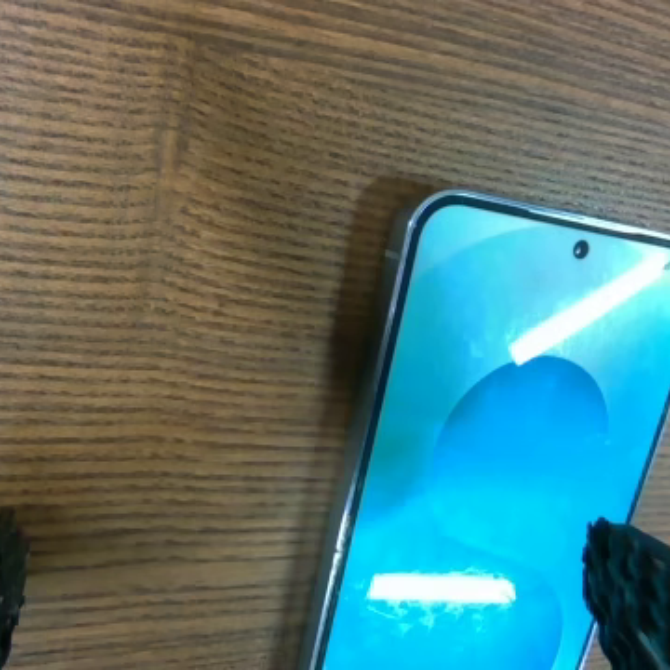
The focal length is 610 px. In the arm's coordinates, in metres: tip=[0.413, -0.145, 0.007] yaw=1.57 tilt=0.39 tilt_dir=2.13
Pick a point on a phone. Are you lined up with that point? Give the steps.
Phone: pixel (544, 306)
Going straight down, the gripper lands at: (277, 494)
Offset right in the image ~ 0.048 m
Offset up in the image ~ 0.034 m
Image right, in the arm's axes = (cos(yaw), sin(yaw)) = (cos(1.57), sin(1.57)) = (0.001, 1.000)
Image up, in the arm's axes = (-sin(yaw), cos(yaw)) = (-1.000, 0.001)
Move = offset right * image right + offset up * image up = 0.048 * (0.001, 1.000) + 0.034 * (-1.000, 0.001) = (-0.034, 0.048) m
New position = tip + move = (0.413, -0.145) + (-0.034, 0.048) = (0.379, -0.097) m
Distance to move = sqrt((-0.034)**2 + 0.048**2) = 0.059 m
Lined up (within 0.02 m)? 0.059 >= 0.02, so no
